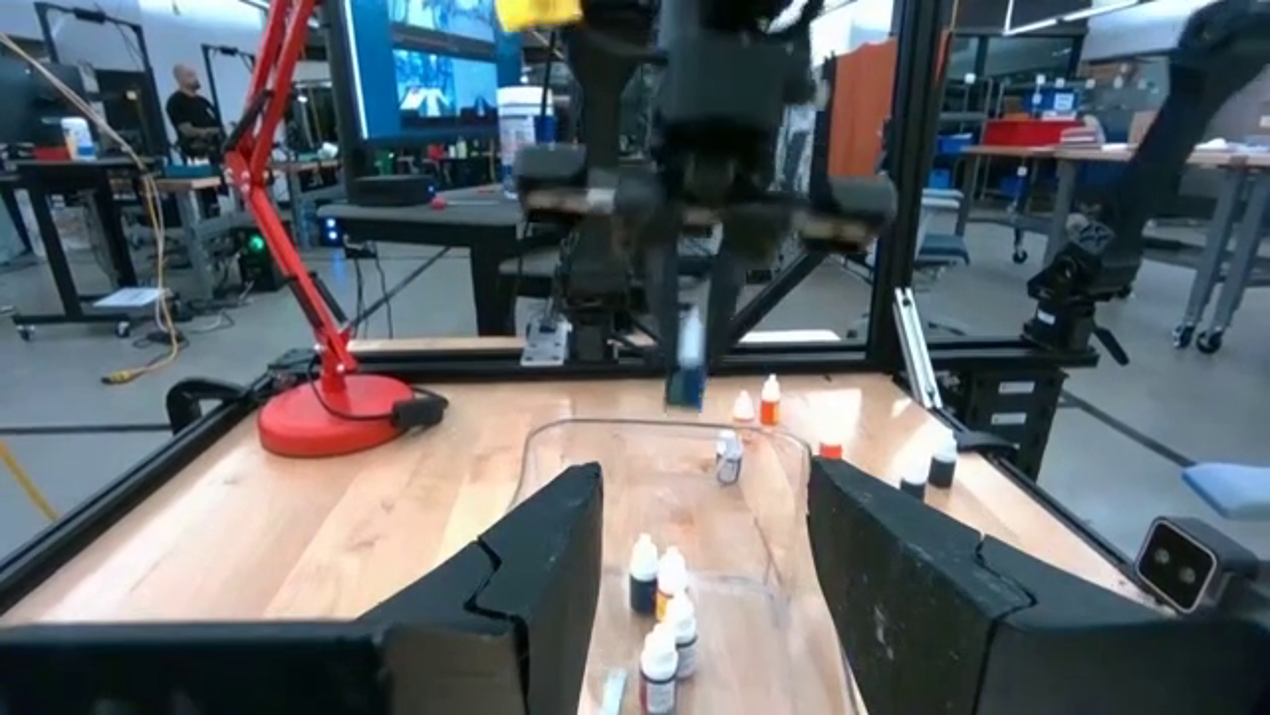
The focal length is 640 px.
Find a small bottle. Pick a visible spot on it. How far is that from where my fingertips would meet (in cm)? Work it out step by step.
Where the fingertips would meet: at (700, 476), depth ≈ 11.0 cm
Small bottle: at (645, 549), depth ≈ 40.5 cm
Forward = object depth - fingertip depth = 40.5 - 11.0 = 29.5 cm
Right of the fingertips ≈ -0.7 cm
Down from the fingertips ≈ 9.7 cm
Total distance = √(forward² + right² + down²) = √(29.5² + (-0.7)² + 9.7²) = 31.1 cm
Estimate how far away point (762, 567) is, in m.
0.44
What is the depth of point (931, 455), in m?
0.57
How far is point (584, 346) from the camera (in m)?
0.78
